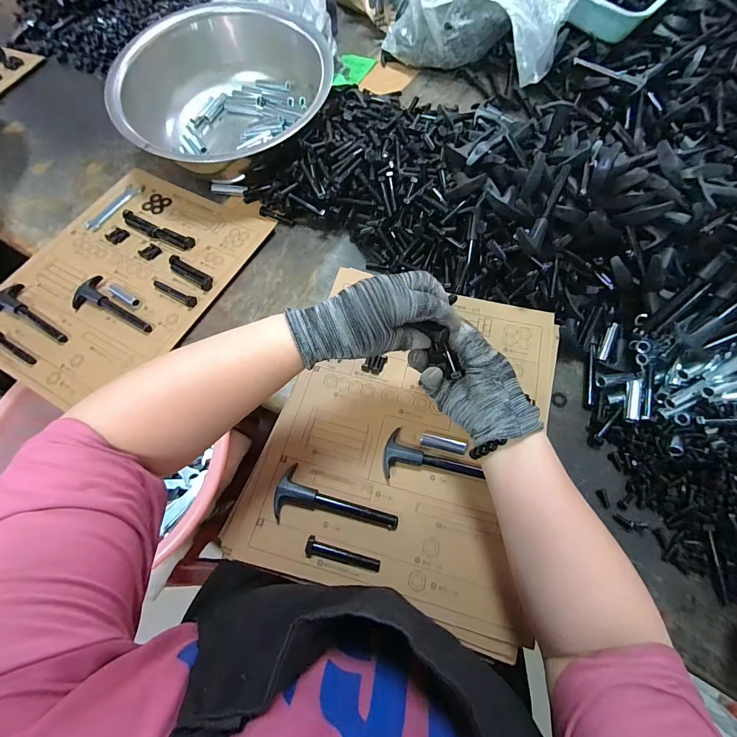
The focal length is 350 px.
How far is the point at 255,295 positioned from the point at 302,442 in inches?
9.62

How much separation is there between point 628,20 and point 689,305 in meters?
0.63

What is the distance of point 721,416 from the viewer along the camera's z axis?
393 mm

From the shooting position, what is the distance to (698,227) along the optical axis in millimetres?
396

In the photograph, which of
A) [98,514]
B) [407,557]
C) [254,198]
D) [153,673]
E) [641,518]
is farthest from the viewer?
[254,198]

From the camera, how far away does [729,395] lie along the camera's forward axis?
0.40m

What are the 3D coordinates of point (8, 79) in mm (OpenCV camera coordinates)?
(-797, -640, 784)

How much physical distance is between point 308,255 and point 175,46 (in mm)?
416

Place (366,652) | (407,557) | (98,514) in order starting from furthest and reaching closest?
(407,557), (366,652), (98,514)

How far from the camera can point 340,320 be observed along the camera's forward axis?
283mm

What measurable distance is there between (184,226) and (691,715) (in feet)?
2.46

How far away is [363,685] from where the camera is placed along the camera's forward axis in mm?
221

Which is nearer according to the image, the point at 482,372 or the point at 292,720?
the point at 292,720

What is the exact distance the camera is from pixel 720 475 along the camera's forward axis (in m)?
0.38

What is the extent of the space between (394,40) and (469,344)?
78.5cm

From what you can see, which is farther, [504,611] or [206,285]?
[206,285]

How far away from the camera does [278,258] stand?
0.55 metres

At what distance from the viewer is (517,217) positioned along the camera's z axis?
18.06 inches

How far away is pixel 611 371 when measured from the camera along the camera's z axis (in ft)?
1.54

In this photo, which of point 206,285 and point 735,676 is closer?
point 735,676

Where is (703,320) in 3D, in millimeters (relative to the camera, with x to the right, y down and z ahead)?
(391, -56, 414)

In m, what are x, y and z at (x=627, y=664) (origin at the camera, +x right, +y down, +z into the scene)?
(0.162, 0.185, 0.222)

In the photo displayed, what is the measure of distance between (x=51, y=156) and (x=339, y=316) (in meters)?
0.78
